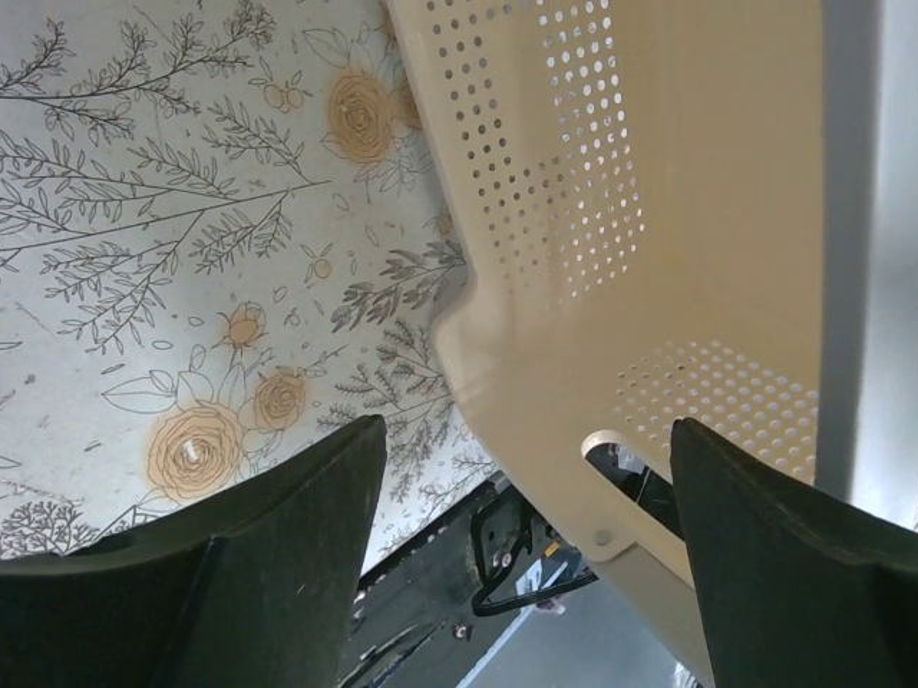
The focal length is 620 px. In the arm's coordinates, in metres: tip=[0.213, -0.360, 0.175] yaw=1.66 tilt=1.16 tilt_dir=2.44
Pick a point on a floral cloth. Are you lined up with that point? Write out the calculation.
Floral cloth: pixel (194, 257)
Spot straight below the gripper: (165, 360)
Gap right in the picture ≈ 0.015 m
Gap up in the picture ≈ 0.039 m
Picture right, in the arm's axes = (cos(yaw), sin(yaw)) = (cos(1.66), sin(1.66)) = (-0.089, 0.996)
Picture up, in the arm's axes = (-sin(yaw), cos(yaw)) = (-0.996, -0.089)
Move = gap right × picture right + gap up × picture up = 0.015 × (-0.089, 0.996) + 0.039 × (-0.996, -0.089) = (-0.040, 0.011) m
New position = tip + move = (0.213, -0.360) + (-0.040, 0.011) = (0.173, -0.349) m
Length of the move = √((-0.040)² + 0.011²) = 0.041 m
Lined up (within 0.02 m)? 0.041 ≥ 0.02, so no
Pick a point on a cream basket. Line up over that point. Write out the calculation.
Cream basket: pixel (583, 314)
Spot straight below the gripper: (165, 360)
Gap right in the picture ≈ 0.222 m
Gap up in the picture ≈ 0.000 m
Picture right, in the arm's axes = (cos(yaw), sin(yaw)) = (cos(1.66), sin(1.66)) = (-0.089, 0.996)
Picture up, in the arm's axes = (-sin(yaw), cos(yaw)) = (-0.996, -0.089)
Move = gap right × picture right + gap up × picture up = 0.222 × (-0.089, 0.996) + 0.000 × (-0.996, -0.089) = (-0.020, 0.221) m
New position = tip + move = (0.213, -0.360) + (-0.020, 0.221) = (0.193, -0.139) m
Length of the move = √((-0.020)² + 0.221²) = 0.222 m
Already lined up (within 0.02 m)? 0.222 ≥ 0.02, so no
